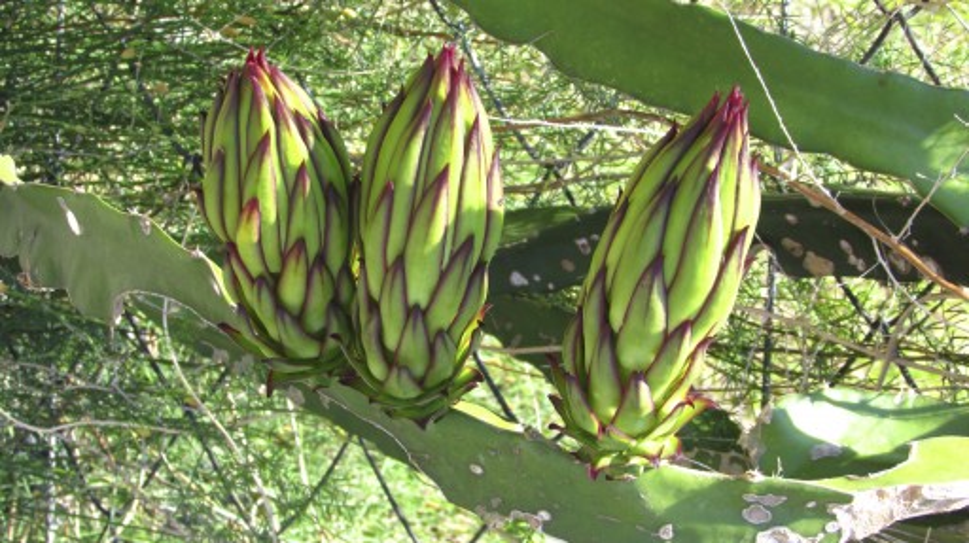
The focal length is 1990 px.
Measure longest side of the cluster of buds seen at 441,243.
Best guess, 14.5 cm.
